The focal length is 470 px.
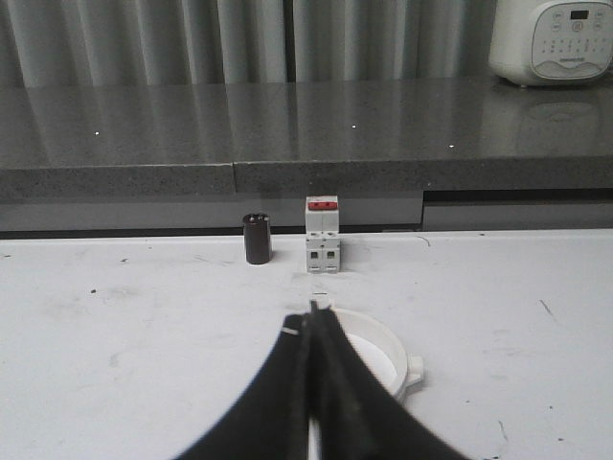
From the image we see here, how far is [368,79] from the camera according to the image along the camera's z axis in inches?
46.08

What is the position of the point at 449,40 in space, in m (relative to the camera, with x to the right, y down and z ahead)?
(0.343, -0.418, 1.114)

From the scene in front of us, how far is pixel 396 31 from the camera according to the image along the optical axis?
1.107 metres

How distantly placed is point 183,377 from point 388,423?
33.7 centimetres

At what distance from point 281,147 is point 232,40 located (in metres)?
0.614

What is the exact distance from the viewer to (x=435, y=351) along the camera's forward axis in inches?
15.36

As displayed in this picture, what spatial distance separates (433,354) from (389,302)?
0.077 meters

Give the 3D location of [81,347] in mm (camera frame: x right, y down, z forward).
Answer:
(-191, 111, 410)

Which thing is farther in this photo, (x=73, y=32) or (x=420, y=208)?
(x=73, y=32)

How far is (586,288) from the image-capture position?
46.4 centimetres

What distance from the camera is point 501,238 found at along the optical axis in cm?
56.5

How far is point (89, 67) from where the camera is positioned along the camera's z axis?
115.8cm

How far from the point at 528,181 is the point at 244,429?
56.0 cm

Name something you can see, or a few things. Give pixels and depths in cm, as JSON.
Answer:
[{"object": "clamp halves", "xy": [378, 349], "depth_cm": 39.7}]

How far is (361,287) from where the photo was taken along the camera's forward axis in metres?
0.479

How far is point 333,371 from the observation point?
0.084 meters

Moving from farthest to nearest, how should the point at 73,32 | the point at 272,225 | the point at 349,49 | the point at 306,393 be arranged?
1. the point at 73,32
2. the point at 349,49
3. the point at 272,225
4. the point at 306,393

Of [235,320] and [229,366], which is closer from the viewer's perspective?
[229,366]
